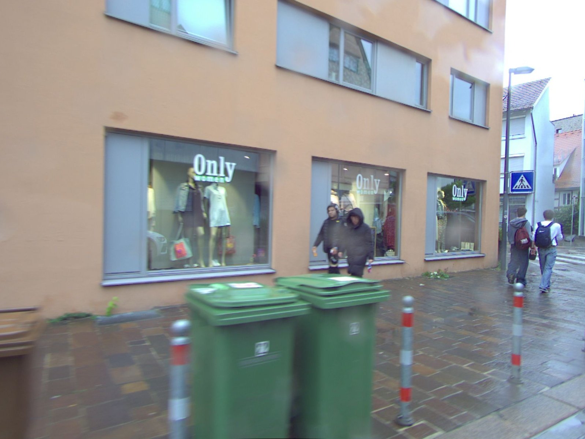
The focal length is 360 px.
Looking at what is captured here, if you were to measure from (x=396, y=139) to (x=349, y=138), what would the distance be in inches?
60.3

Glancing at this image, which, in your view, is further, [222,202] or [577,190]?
[577,190]

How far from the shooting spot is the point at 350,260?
6431 mm

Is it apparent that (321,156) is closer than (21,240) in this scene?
No

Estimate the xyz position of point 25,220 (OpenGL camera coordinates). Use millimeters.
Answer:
(-3532, -16, -4683)

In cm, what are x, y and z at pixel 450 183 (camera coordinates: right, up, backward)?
(459, 100, -1061)

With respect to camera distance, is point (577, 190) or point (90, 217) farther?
point (577, 190)

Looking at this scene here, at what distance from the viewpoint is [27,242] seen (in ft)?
15.4

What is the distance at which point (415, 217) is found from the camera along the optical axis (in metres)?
9.50

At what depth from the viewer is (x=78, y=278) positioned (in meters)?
5.07

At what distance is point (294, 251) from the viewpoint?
7221 mm

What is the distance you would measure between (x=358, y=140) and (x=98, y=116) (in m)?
5.29

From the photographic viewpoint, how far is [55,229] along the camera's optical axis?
4.89m

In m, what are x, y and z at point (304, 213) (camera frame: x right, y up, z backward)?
(0.25, 0.12, -7.37)

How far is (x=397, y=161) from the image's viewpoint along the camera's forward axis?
9010mm

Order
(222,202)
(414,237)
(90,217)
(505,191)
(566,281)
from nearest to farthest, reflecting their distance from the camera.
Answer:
(566,281)
(90,217)
(222,202)
(414,237)
(505,191)

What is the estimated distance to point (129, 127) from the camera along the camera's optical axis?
5.35 m

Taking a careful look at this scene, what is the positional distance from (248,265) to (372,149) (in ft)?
13.1

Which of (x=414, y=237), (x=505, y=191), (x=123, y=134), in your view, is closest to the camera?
(x=123, y=134)

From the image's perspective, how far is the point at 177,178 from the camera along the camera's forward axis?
6.72 m

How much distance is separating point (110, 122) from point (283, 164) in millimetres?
3100

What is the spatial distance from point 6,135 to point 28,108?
44 cm

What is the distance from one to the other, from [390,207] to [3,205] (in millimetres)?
8631
